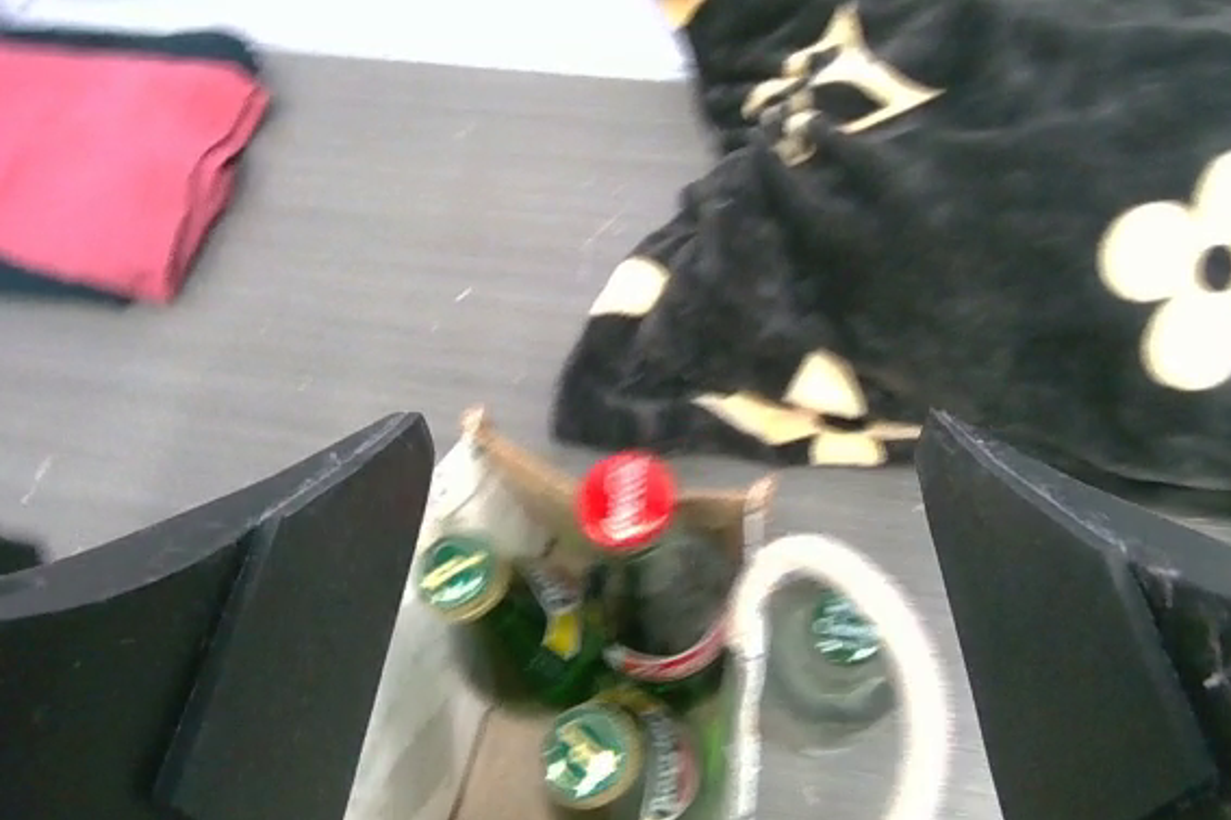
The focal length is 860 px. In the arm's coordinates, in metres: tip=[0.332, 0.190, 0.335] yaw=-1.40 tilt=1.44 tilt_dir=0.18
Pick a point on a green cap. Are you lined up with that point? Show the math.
Green cap: at (591, 749)
Going straight down, the gripper lands at: (711, 665)
Gap right in the picture ≈ -0.035 m
Gap up in the picture ≈ -0.036 m
Picture right, in the arm's axes = (cos(yaw), sin(yaw)) = (cos(-1.40), sin(-1.40)) = (0.170, -0.985)
Picture up, in the arm's axes = (-sin(yaw), cos(yaw)) = (0.985, 0.170)
Move = gap right * picture right + gap up * picture up = -0.035 * (0.170, -0.985) + (-0.036) * (0.985, 0.170) = (-0.041, 0.028) m
Target = tip + move = (0.332, 0.190) + (-0.041, 0.028) = (0.291, 0.218) m
Distance to move = sqrt((-0.041)^2 + 0.028^2) = 0.050 m
Lined up (within 0.02 m)? 0.050 >= 0.02, so no
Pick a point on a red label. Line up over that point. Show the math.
Red label: at (639, 667)
Going straight down, the gripper lands at: (711, 665)
Gap right in the picture ≈ -0.027 m
Gap up in the picture ≈ -0.002 m
Picture right, in the arm's axes = (cos(yaw), sin(yaw)) = (cos(-1.40), sin(-1.40)) = (0.170, -0.985)
Picture up, in the arm's axes = (-sin(yaw), cos(yaw)) = (0.985, 0.170)
Move = gap right * picture right + gap up * picture up = -0.027 * (0.170, -0.985) + (-0.002) * (0.985, 0.170) = (-0.007, 0.026) m
Target = tip + move = (0.332, 0.190) + (-0.007, 0.026) = (0.325, 0.216) m
Distance to move = sqrt((-0.007)^2 + 0.026^2) = 0.027 m
Lined up before the move (within 0.02 m)? 0.027 >= 0.02, so no
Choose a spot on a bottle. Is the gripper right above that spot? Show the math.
Bottle: at (528, 636)
Going straight down, the gripper lands at: (711, 665)
Gap right in the picture ≈ -0.069 m
Gap up in the picture ≈ 0.009 m
Picture right, in the arm's axes = (cos(yaw), sin(yaw)) = (cos(-1.40), sin(-1.40)) = (0.170, -0.985)
Picture up, in the arm's axes = (-sin(yaw), cos(yaw)) = (0.985, 0.170)
Move = gap right * picture right + gap up * picture up = -0.069 * (0.170, -0.985) + 0.009 * (0.985, 0.170) = (-0.003, 0.069) m
Target = tip + move = (0.332, 0.190) + (-0.003, 0.069) = (0.329, 0.259) m
Distance to move = sqrt((-0.003)^2 + 0.069^2) = 0.069 m
Lined up (within 0.02 m)? 0.069 >= 0.02, so no
